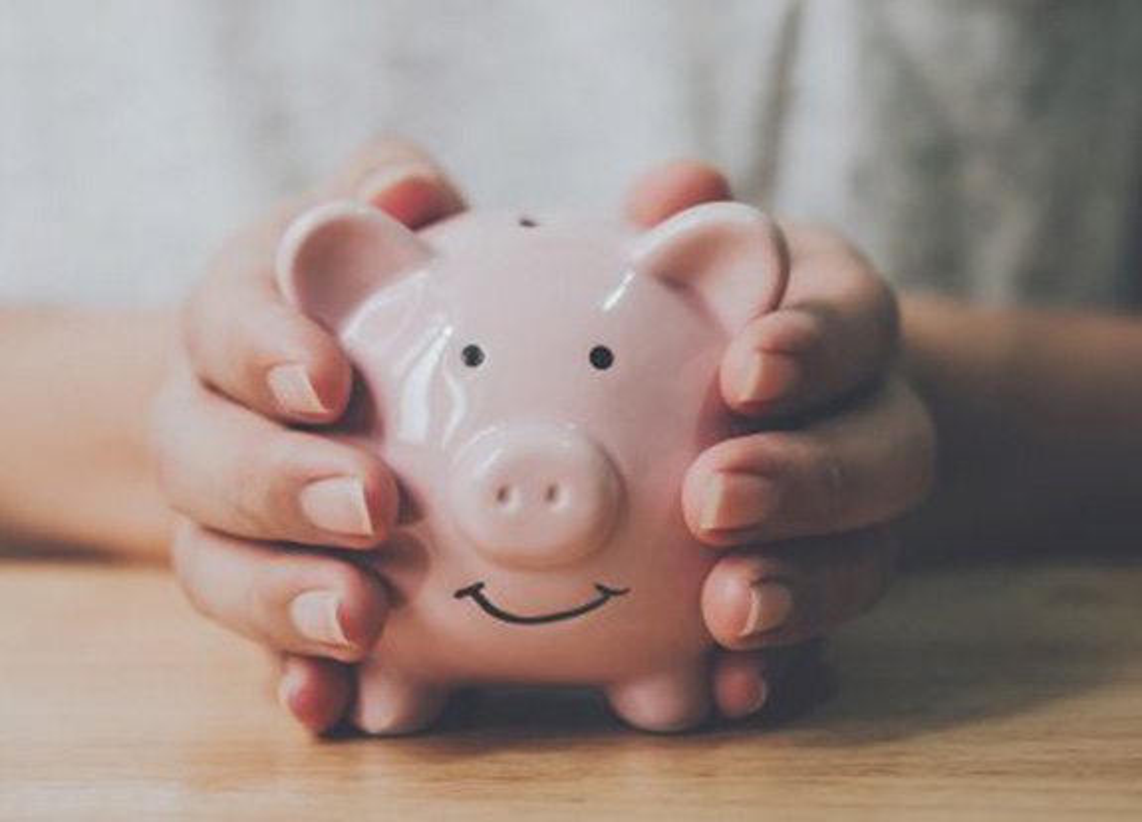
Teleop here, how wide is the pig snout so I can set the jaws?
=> Just about 1.0 in.
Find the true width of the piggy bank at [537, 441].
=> About 2.7 in across.
